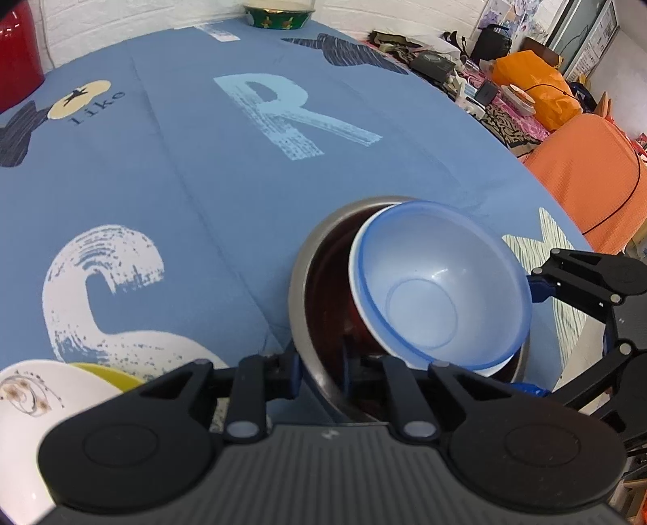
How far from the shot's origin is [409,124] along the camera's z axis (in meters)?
0.335

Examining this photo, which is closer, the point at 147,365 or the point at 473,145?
the point at 147,365

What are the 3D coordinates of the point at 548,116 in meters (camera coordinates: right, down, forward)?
(0.792, -0.564, 0.801)

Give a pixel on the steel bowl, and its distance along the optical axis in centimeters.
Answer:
(301, 291), 14.0 centimeters

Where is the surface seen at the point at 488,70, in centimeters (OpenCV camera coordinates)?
(64.3, -82.4, 93.4)

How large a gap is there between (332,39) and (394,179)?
1.451 ft

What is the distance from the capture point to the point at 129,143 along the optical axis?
8.69 inches

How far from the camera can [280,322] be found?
0.175 metres

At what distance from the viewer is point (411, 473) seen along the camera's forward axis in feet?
0.149

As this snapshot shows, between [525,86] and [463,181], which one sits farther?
[525,86]

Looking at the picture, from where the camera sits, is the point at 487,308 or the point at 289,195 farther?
the point at 289,195

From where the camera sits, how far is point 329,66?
0.390 m

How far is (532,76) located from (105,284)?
1.339 meters

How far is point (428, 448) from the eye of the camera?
0.052 metres

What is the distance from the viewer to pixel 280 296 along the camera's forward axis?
18.4 cm

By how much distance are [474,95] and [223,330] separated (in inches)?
31.51

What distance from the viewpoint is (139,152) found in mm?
218

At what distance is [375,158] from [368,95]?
0.147 metres
